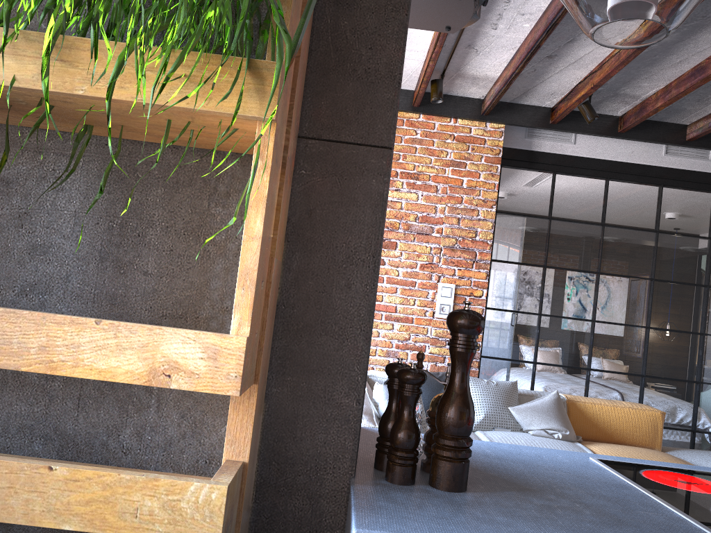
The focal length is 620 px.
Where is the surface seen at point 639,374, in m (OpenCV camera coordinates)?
(2.20, 0.80, 4.75)

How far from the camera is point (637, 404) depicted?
14.1ft

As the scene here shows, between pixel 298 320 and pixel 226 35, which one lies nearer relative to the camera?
pixel 226 35

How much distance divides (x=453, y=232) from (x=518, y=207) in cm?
63

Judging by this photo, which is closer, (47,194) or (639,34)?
(47,194)

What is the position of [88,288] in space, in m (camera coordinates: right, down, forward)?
(-0.40, 0.03, 0.92)

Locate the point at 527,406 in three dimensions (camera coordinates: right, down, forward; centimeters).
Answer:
(110, 87, 394)

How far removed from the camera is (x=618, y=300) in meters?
4.78

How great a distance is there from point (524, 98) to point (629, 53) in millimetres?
1184

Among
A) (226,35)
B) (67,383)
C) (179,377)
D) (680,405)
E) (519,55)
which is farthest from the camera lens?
(680,405)

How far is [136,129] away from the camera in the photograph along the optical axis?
0.86 meters

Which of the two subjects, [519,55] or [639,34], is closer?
[639,34]

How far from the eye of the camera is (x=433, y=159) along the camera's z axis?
4608 mm

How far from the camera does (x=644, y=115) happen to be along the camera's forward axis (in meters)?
4.19

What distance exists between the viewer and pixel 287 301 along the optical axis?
93 cm

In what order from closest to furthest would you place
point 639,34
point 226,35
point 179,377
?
point 226,35
point 179,377
point 639,34

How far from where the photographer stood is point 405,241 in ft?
15.0

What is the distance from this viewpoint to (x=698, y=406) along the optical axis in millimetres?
4736

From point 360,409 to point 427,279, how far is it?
3.67m

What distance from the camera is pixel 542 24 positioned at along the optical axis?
3.19 meters

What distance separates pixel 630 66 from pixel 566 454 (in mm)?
3188

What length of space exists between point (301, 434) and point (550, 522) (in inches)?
14.4

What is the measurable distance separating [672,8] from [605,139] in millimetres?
4013
